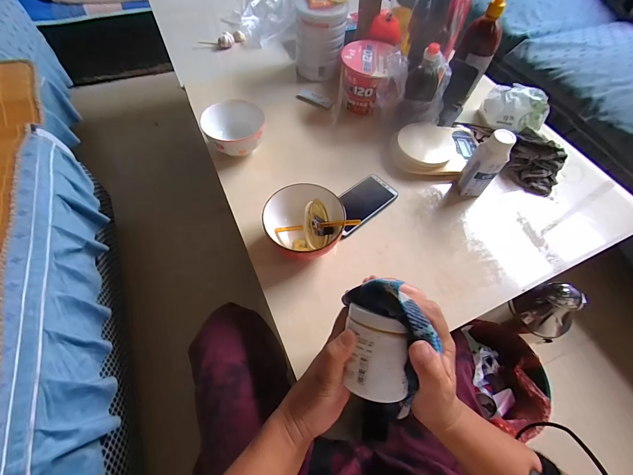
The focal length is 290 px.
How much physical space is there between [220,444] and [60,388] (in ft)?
1.12

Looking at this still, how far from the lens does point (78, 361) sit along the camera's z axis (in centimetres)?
59.2

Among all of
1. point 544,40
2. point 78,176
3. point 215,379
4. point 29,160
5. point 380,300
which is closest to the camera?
point 380,300

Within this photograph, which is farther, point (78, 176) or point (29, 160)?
point (78, 176)

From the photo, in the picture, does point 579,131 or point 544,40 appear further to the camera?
point 544,40

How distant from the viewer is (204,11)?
39.78 inches

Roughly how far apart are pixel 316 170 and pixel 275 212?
0.610ft

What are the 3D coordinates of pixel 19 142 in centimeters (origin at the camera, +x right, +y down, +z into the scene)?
(-74.1, -23.6, 72.7)

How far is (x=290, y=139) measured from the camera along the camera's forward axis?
639 mm

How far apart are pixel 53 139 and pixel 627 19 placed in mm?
2295

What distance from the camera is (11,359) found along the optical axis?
50.5 cm

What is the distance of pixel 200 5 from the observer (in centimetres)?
103.7

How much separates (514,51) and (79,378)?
1.78 m

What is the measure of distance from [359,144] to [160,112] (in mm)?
1224

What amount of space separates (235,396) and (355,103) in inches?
26.21

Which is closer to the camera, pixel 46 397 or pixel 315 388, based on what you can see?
pixel 315 388

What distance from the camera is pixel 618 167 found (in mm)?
1017

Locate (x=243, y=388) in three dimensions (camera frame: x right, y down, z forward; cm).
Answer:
(-11.3, 23.6, 45.5)

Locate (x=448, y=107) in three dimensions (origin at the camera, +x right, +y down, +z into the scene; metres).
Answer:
(0.301, -0.296, 0.667)

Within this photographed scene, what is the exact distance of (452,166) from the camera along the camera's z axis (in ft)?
2.06

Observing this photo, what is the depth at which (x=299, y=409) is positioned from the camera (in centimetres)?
29.3

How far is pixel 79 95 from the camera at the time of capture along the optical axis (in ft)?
5.08

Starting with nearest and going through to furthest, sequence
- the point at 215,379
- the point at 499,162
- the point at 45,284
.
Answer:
the point at 215,379 → the point at 499,162 → the point at 45,284
